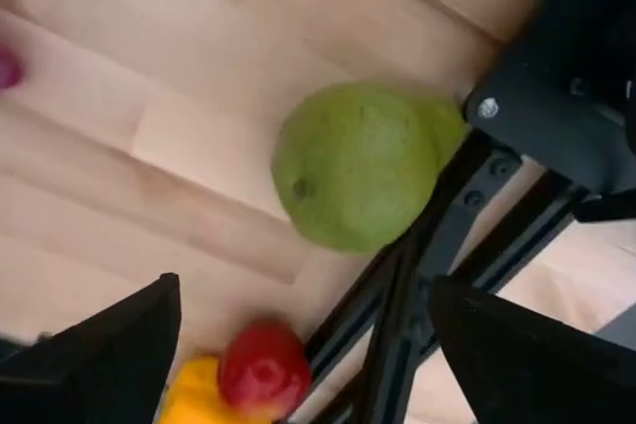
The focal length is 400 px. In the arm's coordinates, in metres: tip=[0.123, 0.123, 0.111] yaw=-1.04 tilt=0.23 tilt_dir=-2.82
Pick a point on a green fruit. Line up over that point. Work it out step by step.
Green fruit: pixel (361, 165)
Spot straight below the gripper: (306, 166)
Gap right in the image ≈ 0.021 m
Gap up in the image ≈ 0.005 m
Image right, in the arm's axes = (cos(yaw), sin(yaw)) = (cos(-1.04), sin(-1.04)) = (0.506, -0.862)
Image up, in the arm's axes = (-sin(yaw), cos(yaw)) = (0.862, 0.506)
Move = gap right * image right + gap up * image up = 0.021 * (0.506, -0.862) + 0.005 * (0.862, 0.506) = (0.015, -0.016) m
Target = tip + move = (0.123, 0.123) + (0.015, -0.016) = (0.138, 0.107) m
Length of the move = sqrt(0.015^2 + (-0.016)^2) = 0.022 m
Lined up before moving (within 0.02 m)? 0.022 >= 0.02, so no
